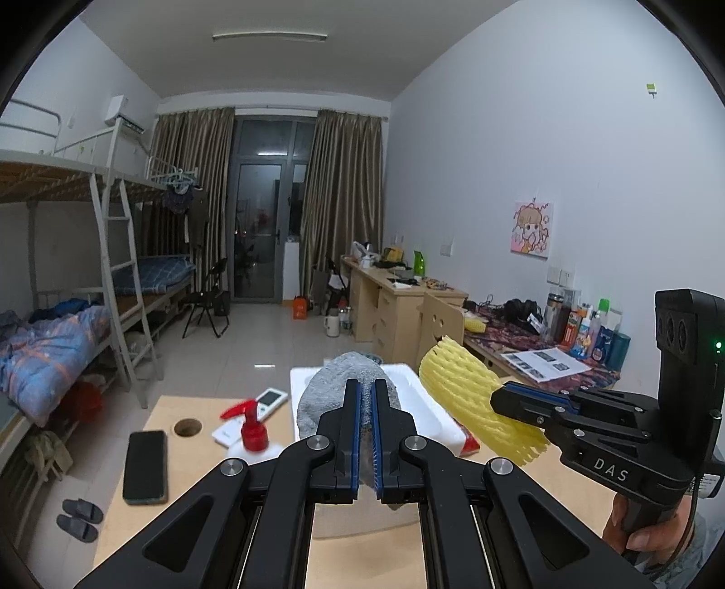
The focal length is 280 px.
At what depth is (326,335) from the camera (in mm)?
2878

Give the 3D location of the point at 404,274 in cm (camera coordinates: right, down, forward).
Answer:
(35.2, -35.4, 239.7)

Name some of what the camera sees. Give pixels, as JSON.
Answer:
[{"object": "white foam box", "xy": [425, 421]}]

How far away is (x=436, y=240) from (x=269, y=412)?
2.20 meters

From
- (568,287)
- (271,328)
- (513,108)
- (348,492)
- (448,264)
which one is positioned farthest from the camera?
(271,328)

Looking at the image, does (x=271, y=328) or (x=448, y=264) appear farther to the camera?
(x=271, y=328)

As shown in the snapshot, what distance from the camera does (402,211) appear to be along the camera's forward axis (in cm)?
303.8

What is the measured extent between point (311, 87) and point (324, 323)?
3210 millimetres

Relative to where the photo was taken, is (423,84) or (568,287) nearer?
(568,287)

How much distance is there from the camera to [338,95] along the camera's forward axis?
2.98 meters

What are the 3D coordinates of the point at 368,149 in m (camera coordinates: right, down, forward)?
(0.058, -2.258, 3.314)

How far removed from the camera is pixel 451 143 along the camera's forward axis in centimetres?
196.5

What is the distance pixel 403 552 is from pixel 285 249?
3.68m

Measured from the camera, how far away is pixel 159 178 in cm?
222.7

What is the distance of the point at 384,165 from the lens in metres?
3.49

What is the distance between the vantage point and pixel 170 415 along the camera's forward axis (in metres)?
0.43

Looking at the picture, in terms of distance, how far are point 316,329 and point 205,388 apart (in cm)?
150.9

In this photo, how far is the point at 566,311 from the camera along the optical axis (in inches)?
40.22
